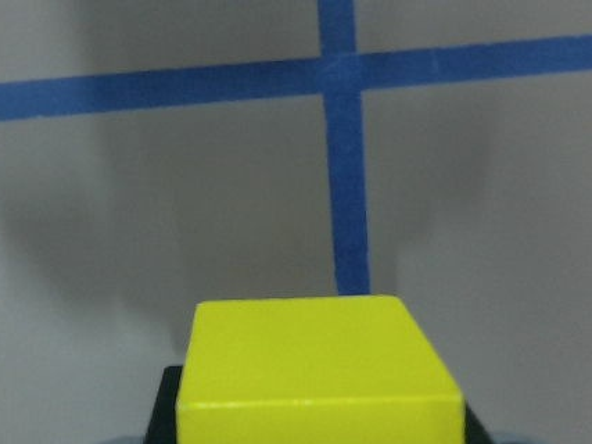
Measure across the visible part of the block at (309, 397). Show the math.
True size ≈ 5.1 cm
Edge pixels: (178, 397), (462, 397)
Size in the image = 462 - 178 = 284 px
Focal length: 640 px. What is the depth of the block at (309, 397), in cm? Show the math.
Depth = focal length · true size / size in the image = 640 · 5.1 / 284 = 11.5 cm
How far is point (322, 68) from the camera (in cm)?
17.4
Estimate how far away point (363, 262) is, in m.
0.18
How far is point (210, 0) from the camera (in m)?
0.17
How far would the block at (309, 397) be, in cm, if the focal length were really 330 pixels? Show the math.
Depth = focal length · true size / size in the image = 330 · 5.1 / 284 = 5.9 cm
